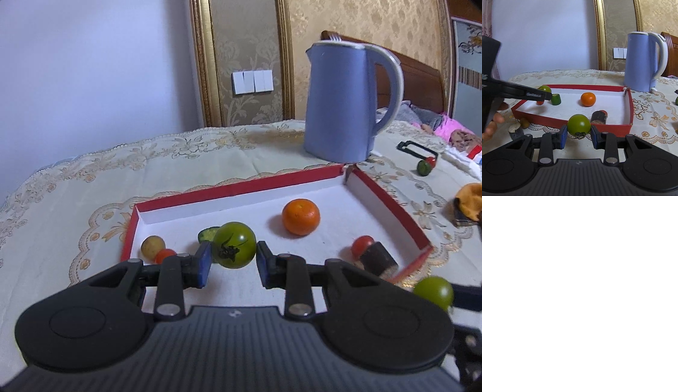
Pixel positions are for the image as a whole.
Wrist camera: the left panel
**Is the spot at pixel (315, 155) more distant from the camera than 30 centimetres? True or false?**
true

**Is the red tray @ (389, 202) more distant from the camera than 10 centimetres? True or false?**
true

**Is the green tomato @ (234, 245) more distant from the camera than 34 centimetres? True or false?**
false

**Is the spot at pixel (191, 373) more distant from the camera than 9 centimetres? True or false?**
false

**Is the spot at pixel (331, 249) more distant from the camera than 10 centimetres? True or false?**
true

